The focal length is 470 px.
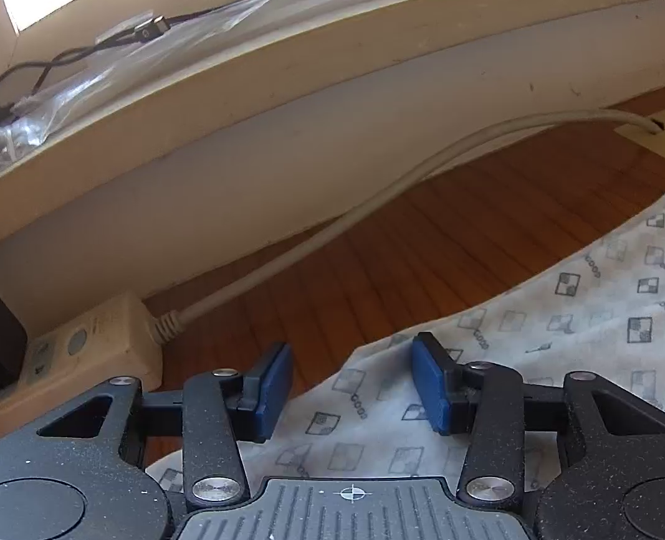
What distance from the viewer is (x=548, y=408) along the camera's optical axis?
0.311 feet

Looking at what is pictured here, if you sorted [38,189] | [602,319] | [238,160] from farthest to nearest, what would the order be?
[238,160] → [38,189] → [602,319]

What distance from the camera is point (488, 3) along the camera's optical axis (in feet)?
0.633

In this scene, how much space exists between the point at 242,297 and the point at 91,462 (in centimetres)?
17.2

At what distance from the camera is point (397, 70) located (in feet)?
0.766

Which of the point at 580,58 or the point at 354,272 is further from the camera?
the point at 580,58

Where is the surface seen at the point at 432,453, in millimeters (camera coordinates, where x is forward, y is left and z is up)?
(119, -27, -50)

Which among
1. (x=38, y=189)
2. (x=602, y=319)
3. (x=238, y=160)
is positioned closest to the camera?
(x=602, y=319)

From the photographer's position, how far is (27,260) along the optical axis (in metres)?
0.209

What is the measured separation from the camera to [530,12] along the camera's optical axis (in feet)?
0.652

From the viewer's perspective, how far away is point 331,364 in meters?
0.186

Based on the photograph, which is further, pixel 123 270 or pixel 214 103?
pixel 123 270

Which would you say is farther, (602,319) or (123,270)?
(123,270)

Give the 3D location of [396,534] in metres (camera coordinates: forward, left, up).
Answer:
(0.053, -0.008, -0.034)

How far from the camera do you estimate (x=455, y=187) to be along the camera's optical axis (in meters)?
0.258

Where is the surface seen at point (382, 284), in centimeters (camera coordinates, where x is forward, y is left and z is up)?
(21.4, -2.3, -0.7)

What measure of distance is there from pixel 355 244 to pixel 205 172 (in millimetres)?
86

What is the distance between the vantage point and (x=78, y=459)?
65 mm

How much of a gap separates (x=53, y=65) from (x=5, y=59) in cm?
5.9

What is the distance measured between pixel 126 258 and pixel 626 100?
357mm

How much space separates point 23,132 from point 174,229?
10.1cm

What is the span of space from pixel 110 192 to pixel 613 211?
252 millimetres

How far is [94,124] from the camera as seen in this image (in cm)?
17.9
